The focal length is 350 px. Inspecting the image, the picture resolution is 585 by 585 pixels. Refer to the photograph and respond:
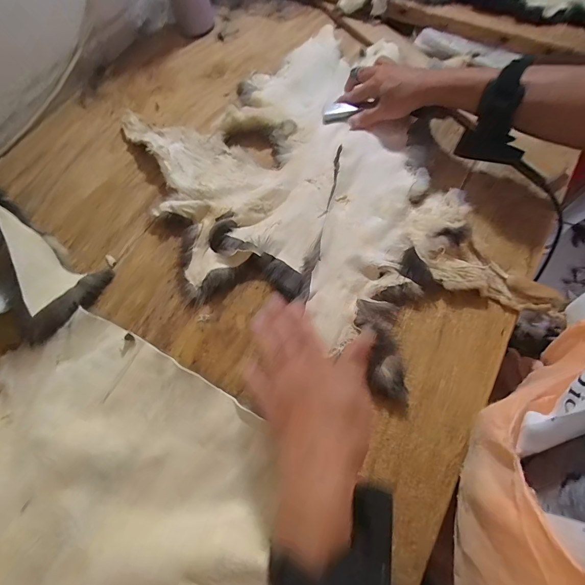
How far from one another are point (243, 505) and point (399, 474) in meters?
0.14

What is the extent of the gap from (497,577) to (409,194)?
356mm

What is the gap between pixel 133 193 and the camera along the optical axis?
0.47 m

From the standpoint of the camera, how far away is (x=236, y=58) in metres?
0.54

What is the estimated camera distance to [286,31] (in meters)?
0.56

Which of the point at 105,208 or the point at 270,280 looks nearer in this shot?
the point at 270,280

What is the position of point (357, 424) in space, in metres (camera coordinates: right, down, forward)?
(0.043, 0.087, 0.228)

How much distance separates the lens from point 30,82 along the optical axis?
49.2cm

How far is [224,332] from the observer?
372 millimetres

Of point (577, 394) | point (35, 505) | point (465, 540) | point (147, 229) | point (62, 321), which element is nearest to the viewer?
point (577, 394)

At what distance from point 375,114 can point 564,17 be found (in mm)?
323

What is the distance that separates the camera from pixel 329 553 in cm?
18.6

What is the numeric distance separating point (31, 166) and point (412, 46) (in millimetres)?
586

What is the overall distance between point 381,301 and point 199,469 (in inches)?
9.55

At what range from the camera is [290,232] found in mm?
404

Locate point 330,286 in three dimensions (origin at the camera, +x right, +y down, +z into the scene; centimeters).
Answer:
(4.2, -0.7, 38.2)

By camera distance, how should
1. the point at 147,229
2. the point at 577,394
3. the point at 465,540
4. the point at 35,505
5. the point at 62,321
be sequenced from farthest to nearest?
the point at 147,229 > the point at 62,321 > the point at 35,505 > the point at 465,540 > the point at 577,394

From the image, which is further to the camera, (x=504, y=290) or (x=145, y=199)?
(x=145, y=199)

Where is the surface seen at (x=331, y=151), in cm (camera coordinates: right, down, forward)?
(5.1, -18.4, 45.2)

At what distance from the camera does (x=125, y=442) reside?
1.062ft

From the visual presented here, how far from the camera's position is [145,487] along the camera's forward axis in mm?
303

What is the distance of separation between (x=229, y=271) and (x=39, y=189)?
0.32 metres

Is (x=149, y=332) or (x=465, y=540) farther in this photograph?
(x=149, y=332)
